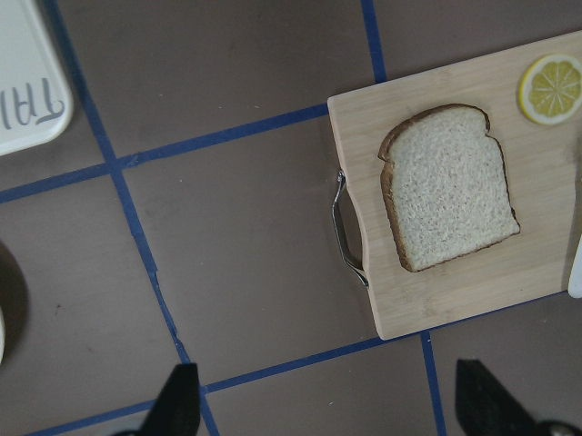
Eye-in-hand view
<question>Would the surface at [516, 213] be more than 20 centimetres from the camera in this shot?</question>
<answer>yes</answer>
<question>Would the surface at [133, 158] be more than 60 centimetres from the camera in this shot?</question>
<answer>no</answer>
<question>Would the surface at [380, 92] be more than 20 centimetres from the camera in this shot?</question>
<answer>yes</answer>
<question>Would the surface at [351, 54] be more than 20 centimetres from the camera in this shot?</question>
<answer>yes</answer>
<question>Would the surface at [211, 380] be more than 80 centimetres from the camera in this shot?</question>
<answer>no</answer>
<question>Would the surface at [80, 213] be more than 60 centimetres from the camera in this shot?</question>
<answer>no</answer>
